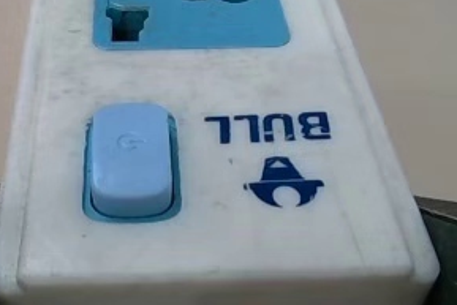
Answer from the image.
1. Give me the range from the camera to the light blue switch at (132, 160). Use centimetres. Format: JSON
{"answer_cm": 7.8}
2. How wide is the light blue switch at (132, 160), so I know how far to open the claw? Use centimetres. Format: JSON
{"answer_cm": 1.1}
